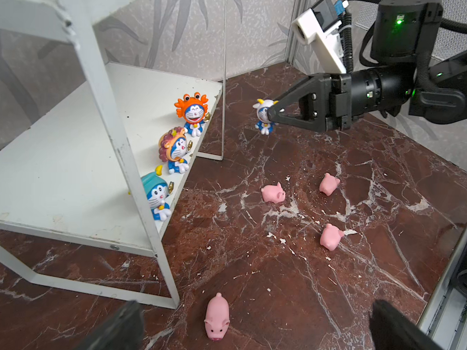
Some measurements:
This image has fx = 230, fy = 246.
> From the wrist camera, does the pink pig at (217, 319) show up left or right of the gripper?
Left.
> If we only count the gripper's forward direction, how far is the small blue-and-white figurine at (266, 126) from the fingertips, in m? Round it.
0.27 metres.
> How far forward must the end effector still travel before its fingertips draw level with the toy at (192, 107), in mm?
230 millimetres.
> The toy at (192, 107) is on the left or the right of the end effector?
Left.
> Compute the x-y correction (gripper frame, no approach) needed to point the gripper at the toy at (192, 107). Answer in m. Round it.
Left 0.07 metres / up 0.03 metres.
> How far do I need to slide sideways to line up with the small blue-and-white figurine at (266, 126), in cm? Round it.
Right 2 centimetres.
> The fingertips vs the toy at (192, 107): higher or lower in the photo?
Lower.
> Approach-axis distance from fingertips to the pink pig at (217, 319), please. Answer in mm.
136 millimetres.
